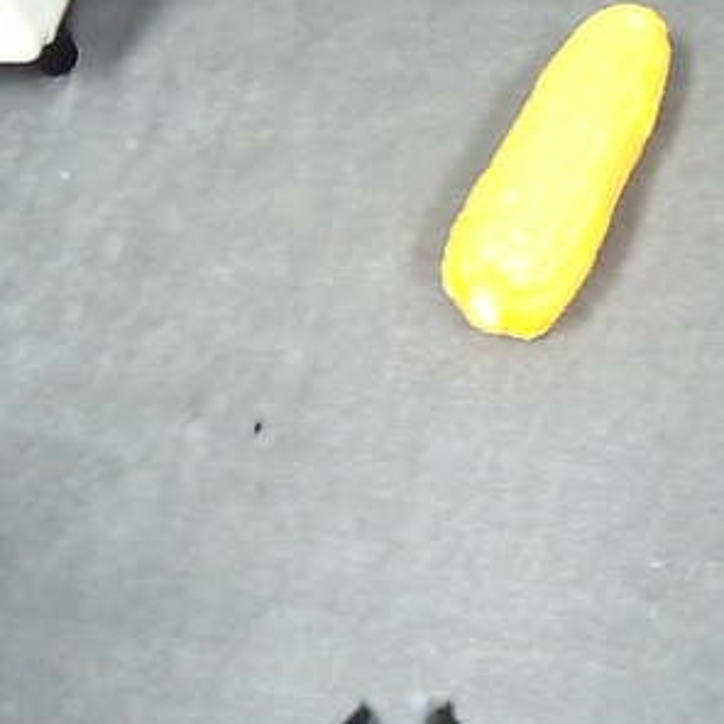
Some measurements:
Let's figure out how wide the yellow fruit is. (in cm)
4.2 centimeters
